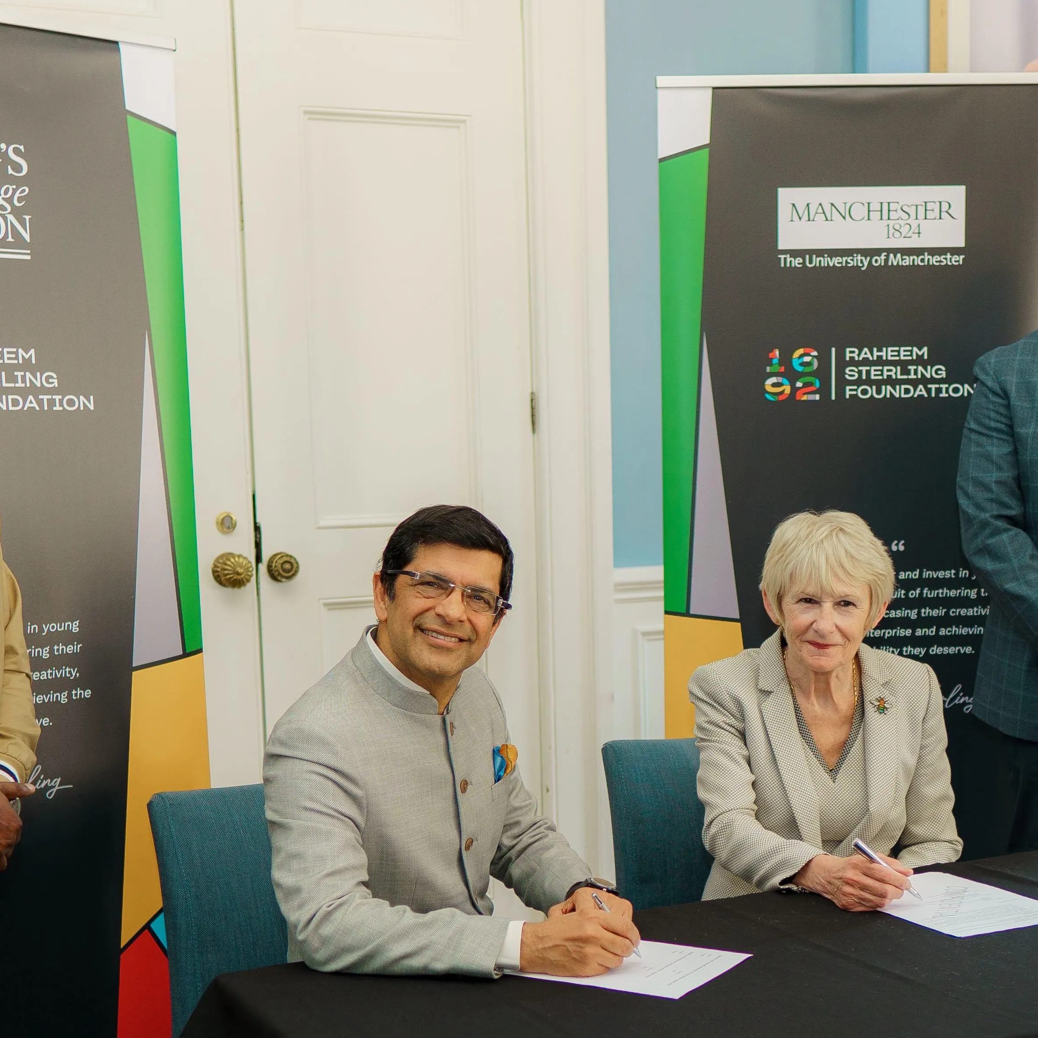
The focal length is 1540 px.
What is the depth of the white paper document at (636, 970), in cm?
173.0
